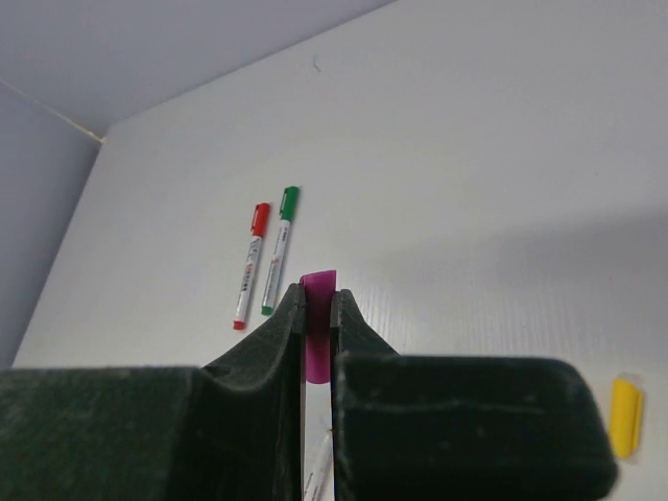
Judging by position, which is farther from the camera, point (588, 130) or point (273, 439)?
point (588, 130)

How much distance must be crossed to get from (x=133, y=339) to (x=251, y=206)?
0.696 feet

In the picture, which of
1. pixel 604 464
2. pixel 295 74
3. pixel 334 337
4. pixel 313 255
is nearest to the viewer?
pixel 604 464

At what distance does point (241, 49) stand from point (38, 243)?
480mm

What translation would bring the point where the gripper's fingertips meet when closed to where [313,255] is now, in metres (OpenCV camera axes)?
(-0.024, -0.009, 0.248)

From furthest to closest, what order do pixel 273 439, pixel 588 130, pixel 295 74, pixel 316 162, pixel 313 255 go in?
pixel 295 74 → pixel 316 162 → pixel 313 255 → pixel 588 130 → pixel 273 439

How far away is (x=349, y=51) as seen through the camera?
1.640ft

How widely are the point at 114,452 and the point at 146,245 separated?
22.54 inches

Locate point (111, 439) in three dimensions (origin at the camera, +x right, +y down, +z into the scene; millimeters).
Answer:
(-17, 15, 31)

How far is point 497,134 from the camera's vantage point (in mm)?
352

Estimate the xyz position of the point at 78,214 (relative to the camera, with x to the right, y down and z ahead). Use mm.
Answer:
(-446, -56, 690)

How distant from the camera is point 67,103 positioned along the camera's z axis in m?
0.726

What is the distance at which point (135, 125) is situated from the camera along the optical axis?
0.716 metres

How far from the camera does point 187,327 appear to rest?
1.462 ft

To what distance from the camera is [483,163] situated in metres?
0.347

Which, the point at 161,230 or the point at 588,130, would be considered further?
the point at 161,230

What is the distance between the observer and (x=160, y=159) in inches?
24.59

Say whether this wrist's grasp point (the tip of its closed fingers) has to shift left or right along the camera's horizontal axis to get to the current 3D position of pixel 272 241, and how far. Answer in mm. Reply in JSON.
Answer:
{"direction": "left", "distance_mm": 69}

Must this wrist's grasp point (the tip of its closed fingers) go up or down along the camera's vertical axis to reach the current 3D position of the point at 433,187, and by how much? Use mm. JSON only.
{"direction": "up", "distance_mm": 70}

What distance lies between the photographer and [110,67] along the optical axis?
2.092 feet

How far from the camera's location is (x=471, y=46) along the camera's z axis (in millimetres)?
407

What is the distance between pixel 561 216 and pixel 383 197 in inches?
5.94

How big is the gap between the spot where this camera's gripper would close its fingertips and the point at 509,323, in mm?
186

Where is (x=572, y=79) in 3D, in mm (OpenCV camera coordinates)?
(191, -139, 337)

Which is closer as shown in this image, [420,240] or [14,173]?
[420,240]

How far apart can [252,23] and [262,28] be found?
0.015m

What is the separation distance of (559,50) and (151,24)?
51.5 centimetres
